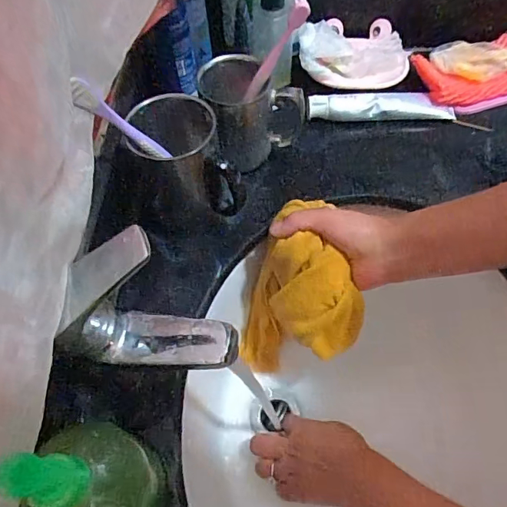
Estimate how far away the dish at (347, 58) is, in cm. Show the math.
Edges: (298, 54), (408, 54)
Real size: about 14.1 cm
Size in pixels = 408 - 298 = 110 px
Focal length: about 450 px
Depth = focal length * real size / size in pixels = 450 * 14.1 / 110 = 57.7 cm
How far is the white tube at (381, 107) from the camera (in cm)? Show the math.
Edges: (306, 108), (452, 108)
Real size: about 17.9 cm
Size in pixels = 452 - 306 = 146 px
Depth = focal length * real size / size in pixels = 450 * 17.9 / 146 = 55.2 cm
